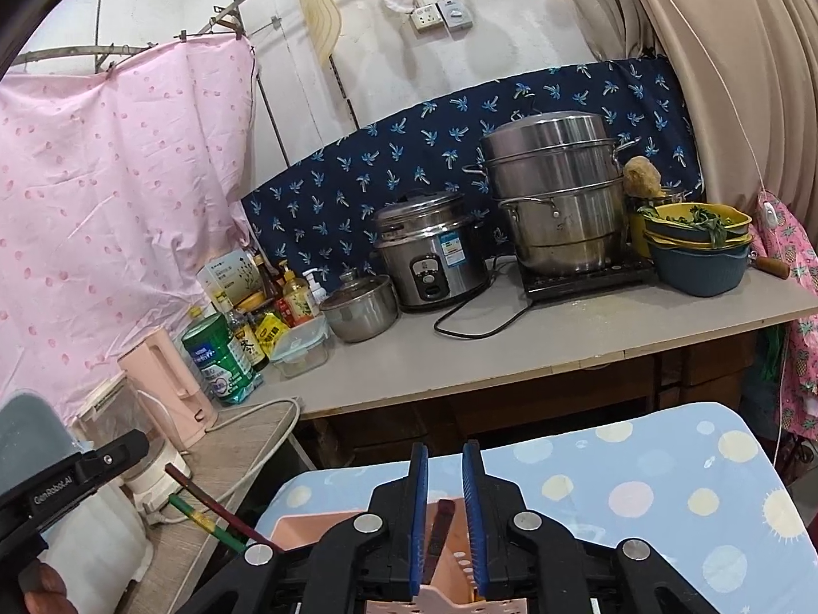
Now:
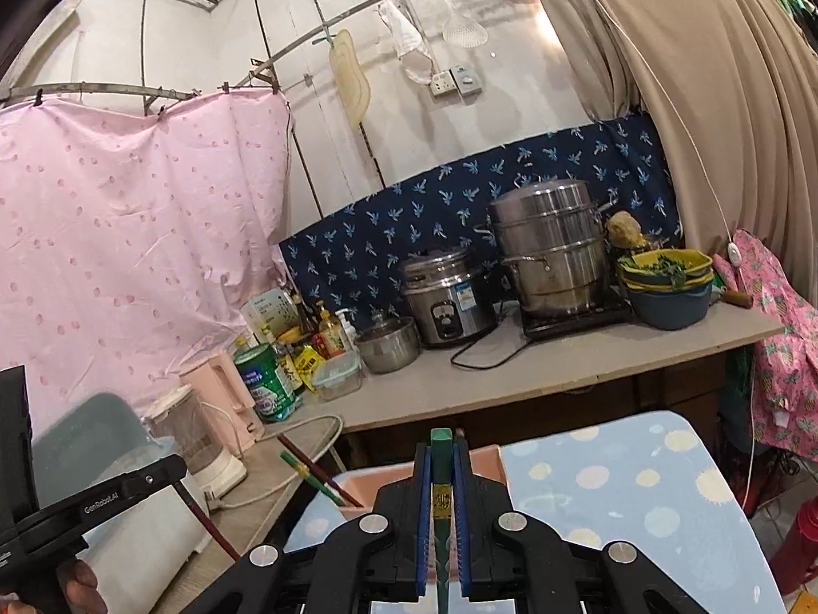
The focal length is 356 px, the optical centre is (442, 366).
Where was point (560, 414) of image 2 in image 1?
[570, 394]
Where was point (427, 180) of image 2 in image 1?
[407, 119]
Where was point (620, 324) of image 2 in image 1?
[641, 286]
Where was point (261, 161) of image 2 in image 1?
[220, 110]
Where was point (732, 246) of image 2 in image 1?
[767, 206]
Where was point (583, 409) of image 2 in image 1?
[597, 388]
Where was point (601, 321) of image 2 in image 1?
[619, 281]
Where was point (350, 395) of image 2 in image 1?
[315, 370]
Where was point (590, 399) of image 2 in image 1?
[606, 377]
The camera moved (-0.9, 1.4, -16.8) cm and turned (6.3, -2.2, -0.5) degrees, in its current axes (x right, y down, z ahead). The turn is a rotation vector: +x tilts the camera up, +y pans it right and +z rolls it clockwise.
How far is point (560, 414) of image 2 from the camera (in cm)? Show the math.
In image 1: (570, 394)
Lens distortion: small
Without the rotation = (570, 394) rotated by (-6.3, 2.2, 0.5) degrees = (587, 436)
Disparity in x = 587 - 560 = 27 px
Pixels from centre = 587 - 442 = 145 px
Depth = (focal length · move right - pixels from centre · move ahead) / disparity = (356 · (-0.9) - 145 · (-16.8)) / 27 = (-320.4 - (-2436)) / 27 = 2115.6 / 27 = 78.4 cm
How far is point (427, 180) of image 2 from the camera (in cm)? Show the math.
In image 1: (407, 119)
Lens distortion: too large to triangulate
Depth ≈ 105.5 cm
